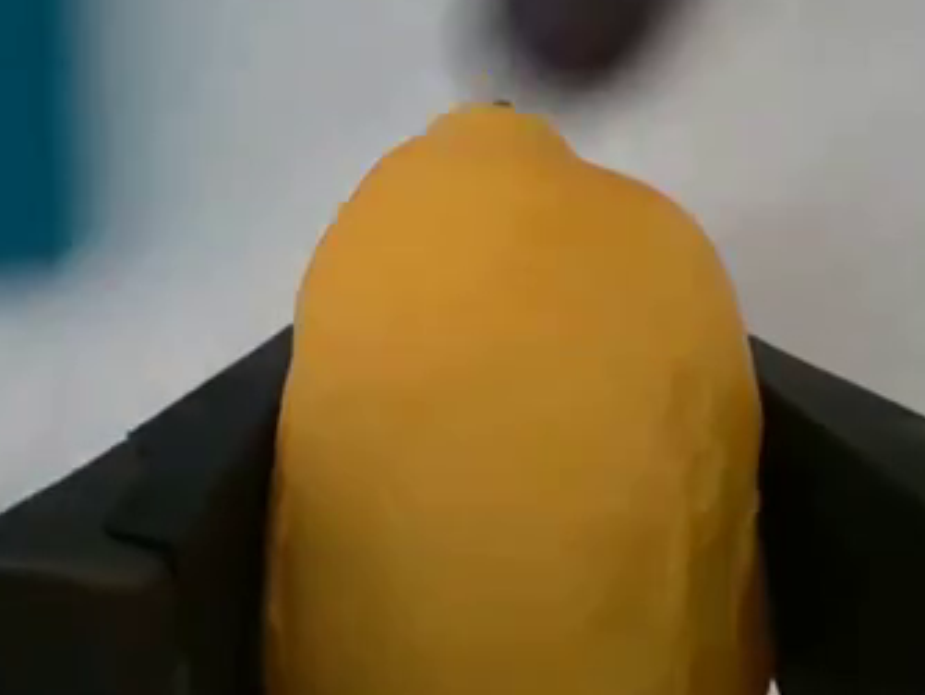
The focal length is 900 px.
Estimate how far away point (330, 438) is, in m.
0.07
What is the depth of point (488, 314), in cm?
7.3
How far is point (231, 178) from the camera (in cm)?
23.9
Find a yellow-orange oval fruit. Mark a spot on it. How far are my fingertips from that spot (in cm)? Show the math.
Where the fingertips would meet: pixel (517, 379), depth: about 11.0 cm
Yellow-orange oval fruit: pixel (508, 405), depth: about 7.0 cm
Ahead = object depth - fingertip depth = 7.0 - 11.0 = -4.0 cm
Right of the fingertips: about -0.4 cm
Down from the fingertips: about -0.5 cm
Total distance = sqrt(ahead^2 + right^2 + down^2) = sqrt((-4.0)^2 + (-0.4)^2 + (-0.5)^2) = 4.1 cm
